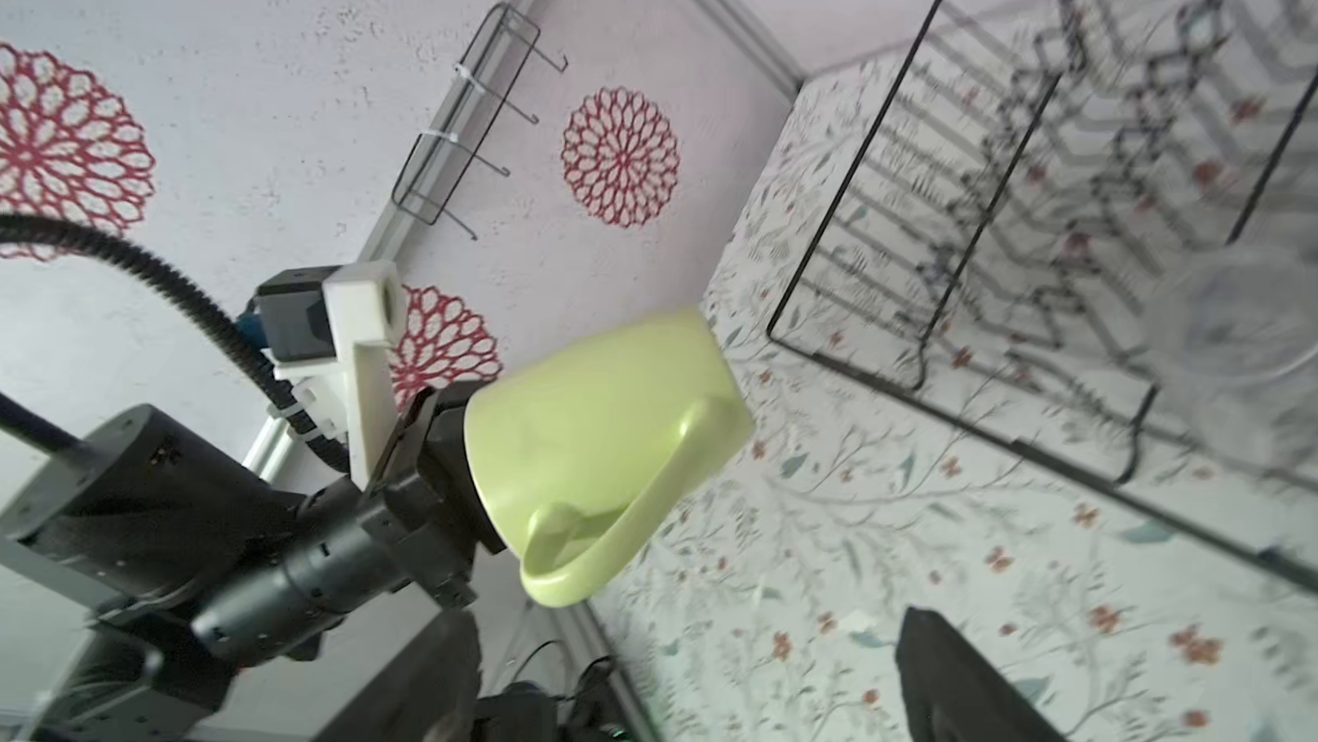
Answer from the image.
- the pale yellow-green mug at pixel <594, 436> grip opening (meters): 0.101
